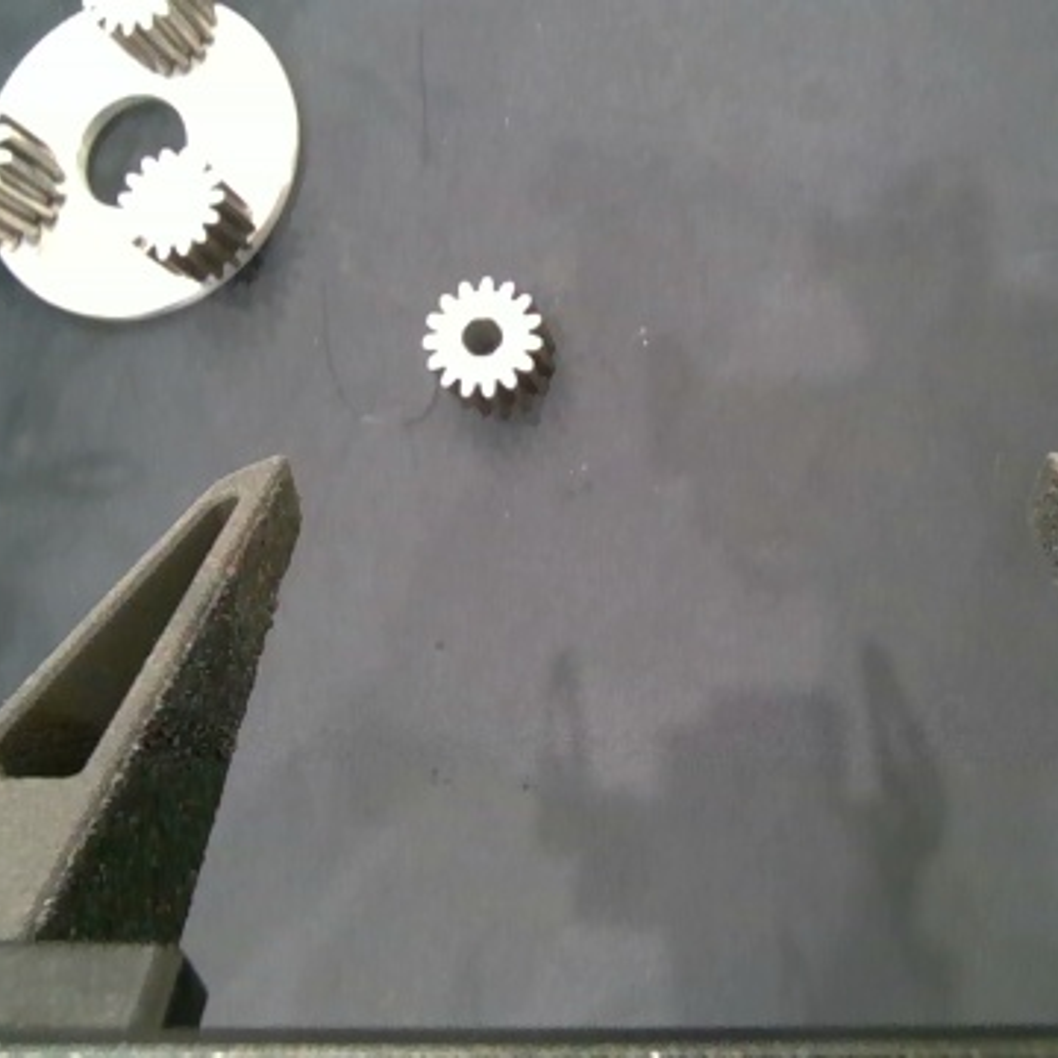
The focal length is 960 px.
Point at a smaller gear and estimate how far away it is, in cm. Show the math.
Pixel: (489, 342)
Endpoints: (455, 294), (525, 404)
Apparent size = sqrt((525 - 455)^2 + (404 - 294)^2) = 130 px
Actual size: about 4.4 cm
Distance from the camera = focal length * actual size / apparent size = 960 * 4.4 / 130 = 32.5 cm
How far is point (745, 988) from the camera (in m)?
0.306
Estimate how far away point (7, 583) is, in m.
0.373
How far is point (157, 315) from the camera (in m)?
0.378
